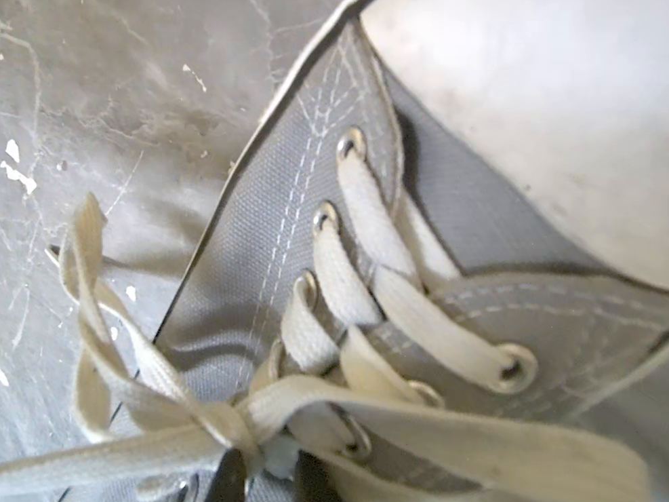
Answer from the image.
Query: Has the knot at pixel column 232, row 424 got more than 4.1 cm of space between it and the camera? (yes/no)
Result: yes
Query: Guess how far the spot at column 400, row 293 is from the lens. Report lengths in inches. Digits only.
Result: 3.3
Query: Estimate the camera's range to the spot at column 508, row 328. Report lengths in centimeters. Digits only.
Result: 8.1
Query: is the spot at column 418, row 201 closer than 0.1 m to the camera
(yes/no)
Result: yes
